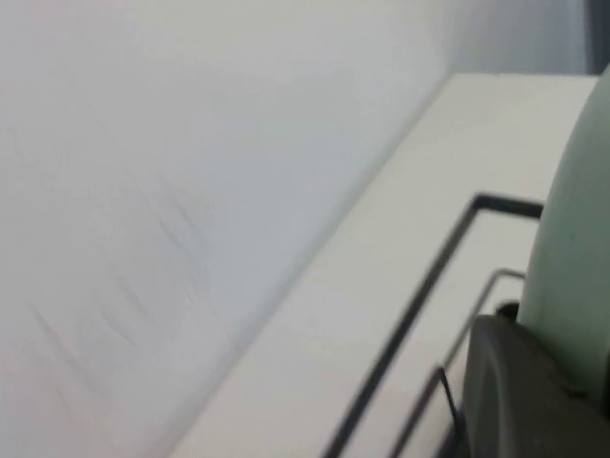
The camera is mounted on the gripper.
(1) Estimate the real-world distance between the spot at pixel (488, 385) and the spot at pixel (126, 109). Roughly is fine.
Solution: 357 millimeters
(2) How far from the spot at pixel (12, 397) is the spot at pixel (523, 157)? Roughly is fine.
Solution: 456 millimeters
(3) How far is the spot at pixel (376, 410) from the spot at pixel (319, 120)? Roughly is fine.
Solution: 259 millimeters
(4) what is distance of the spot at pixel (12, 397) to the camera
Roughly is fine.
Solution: 378 millimeters
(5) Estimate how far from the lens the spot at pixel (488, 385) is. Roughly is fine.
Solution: 89 millimeters
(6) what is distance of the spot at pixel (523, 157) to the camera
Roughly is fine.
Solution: 557 millimeters
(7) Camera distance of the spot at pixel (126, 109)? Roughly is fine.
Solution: 399 millimeters
